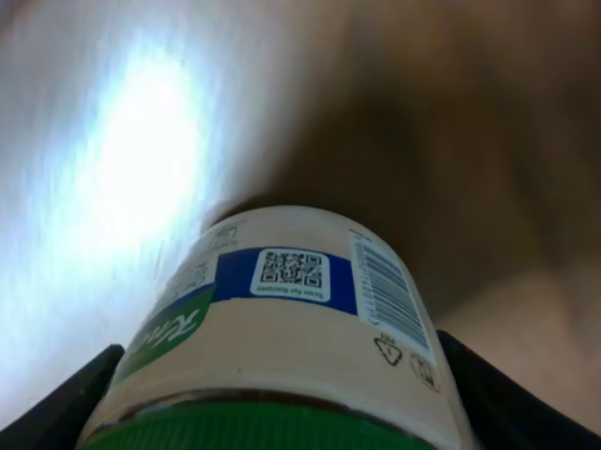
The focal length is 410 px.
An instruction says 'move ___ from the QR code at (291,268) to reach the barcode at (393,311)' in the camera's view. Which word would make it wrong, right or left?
Left
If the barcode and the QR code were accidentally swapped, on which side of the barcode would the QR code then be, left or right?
Right
